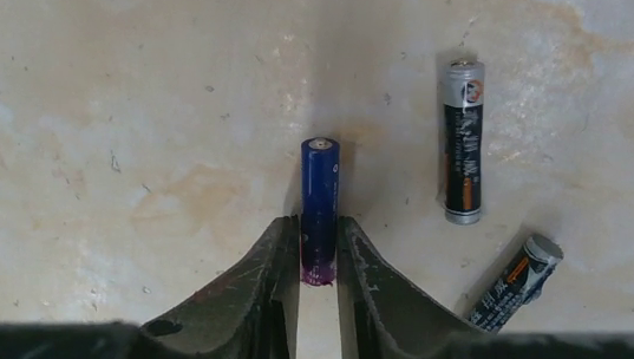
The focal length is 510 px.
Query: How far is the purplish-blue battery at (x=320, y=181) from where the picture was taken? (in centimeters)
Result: 13.7cm.
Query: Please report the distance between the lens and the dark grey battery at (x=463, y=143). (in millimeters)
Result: It's roughly 126mm from the lens.
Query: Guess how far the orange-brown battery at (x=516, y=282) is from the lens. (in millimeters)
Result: The camera is 141mm from the orange-brown battery at (x=516, y=282).
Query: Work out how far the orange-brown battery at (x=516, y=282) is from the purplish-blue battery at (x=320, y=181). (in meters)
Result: It's about 0.061m.
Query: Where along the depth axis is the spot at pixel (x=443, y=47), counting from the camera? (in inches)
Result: It's roughly 4.9in from the lens.
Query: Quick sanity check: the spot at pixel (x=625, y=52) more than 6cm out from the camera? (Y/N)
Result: Y
